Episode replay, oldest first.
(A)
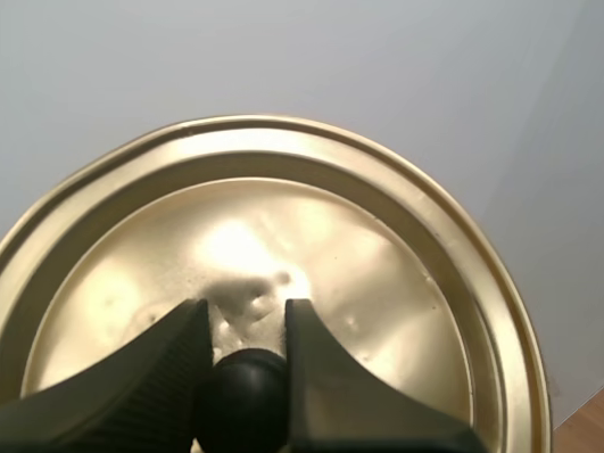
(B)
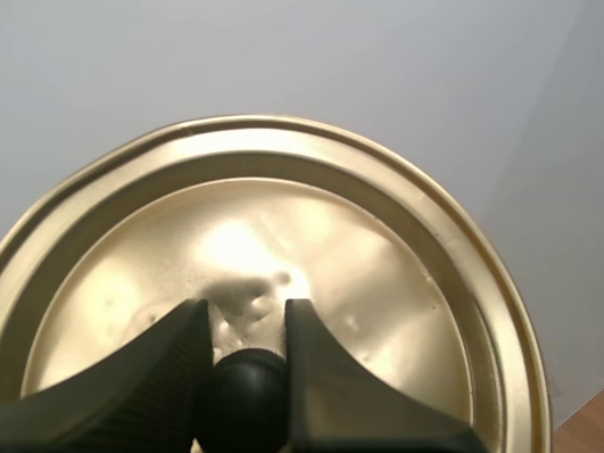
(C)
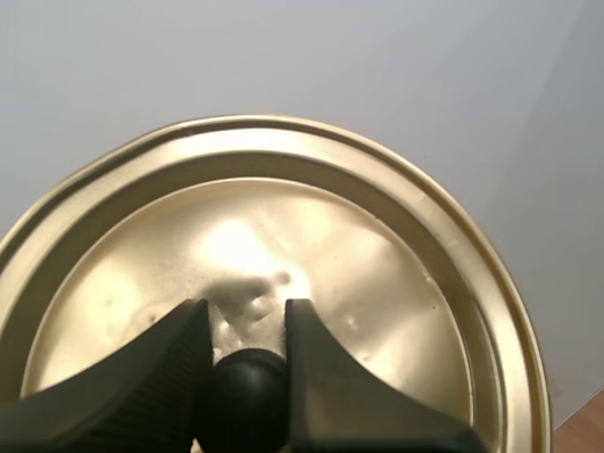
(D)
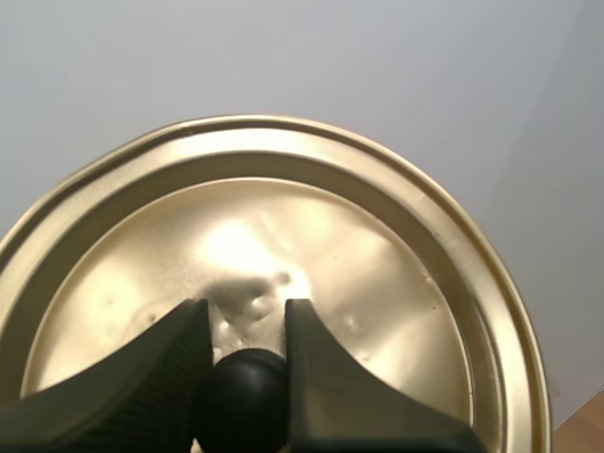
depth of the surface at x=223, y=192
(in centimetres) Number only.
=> 14.6
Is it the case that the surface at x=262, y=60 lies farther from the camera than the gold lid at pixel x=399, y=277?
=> Yep
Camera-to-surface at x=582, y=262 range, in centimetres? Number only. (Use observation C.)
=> 55.4
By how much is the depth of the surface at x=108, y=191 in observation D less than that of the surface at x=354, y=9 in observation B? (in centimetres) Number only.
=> 22.7
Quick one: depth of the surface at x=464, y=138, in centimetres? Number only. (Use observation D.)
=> 44.4
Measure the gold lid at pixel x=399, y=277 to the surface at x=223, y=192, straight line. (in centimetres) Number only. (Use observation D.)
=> 6.4
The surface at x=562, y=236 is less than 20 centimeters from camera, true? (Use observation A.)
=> Nope
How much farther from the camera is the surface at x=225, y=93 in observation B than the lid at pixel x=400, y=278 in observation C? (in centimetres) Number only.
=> 19.1
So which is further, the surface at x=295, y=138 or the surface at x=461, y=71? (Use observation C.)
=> surface at x=461, y=71
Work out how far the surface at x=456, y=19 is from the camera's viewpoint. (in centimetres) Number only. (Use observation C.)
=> 40.1
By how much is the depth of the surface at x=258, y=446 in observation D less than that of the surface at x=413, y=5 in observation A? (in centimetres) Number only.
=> 27.3
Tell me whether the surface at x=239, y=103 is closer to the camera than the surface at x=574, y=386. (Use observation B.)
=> Yep
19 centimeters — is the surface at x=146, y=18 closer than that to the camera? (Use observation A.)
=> Nope
